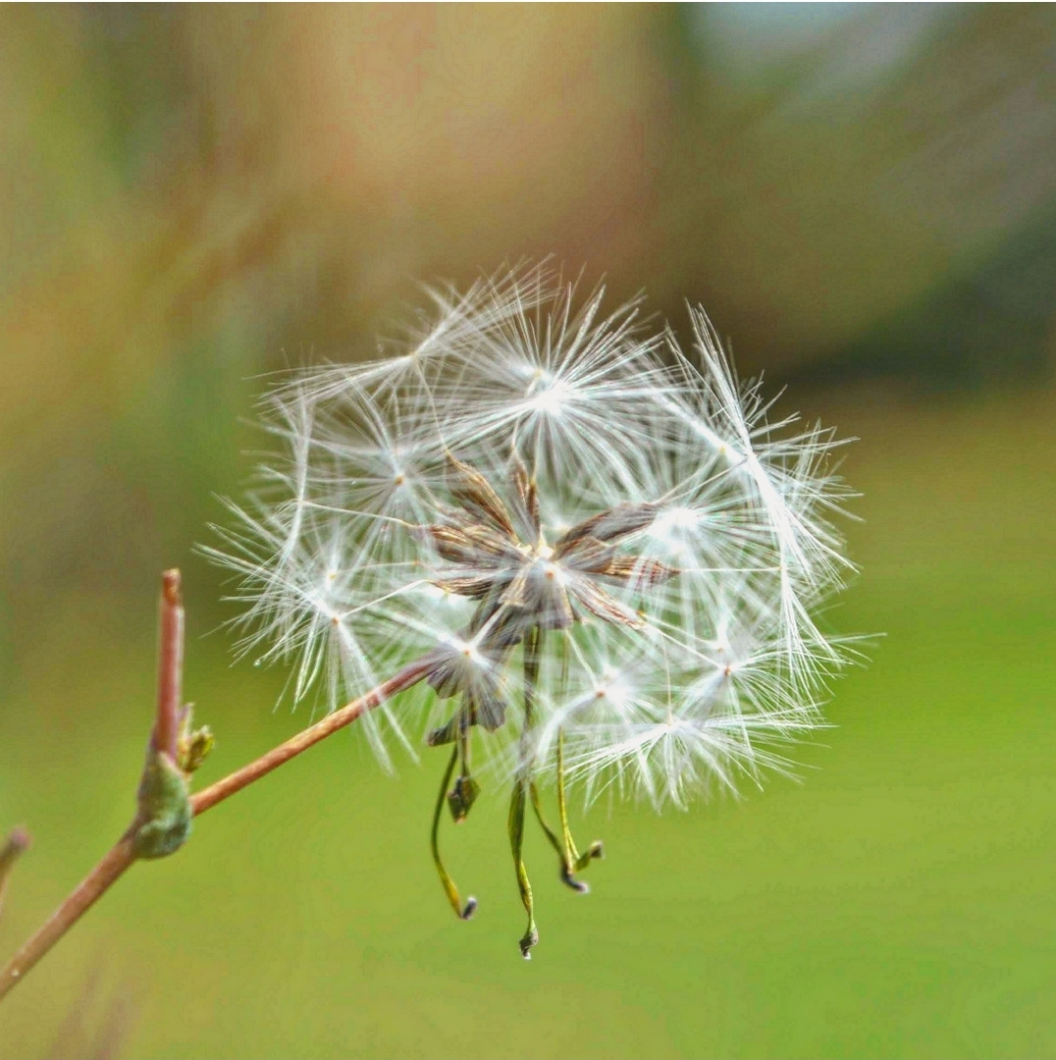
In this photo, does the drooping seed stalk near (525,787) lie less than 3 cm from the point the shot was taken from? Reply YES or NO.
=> NO
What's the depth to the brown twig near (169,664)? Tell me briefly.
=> Close to 5.4 cm.
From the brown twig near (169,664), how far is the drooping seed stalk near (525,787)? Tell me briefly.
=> approx 2.0 cm
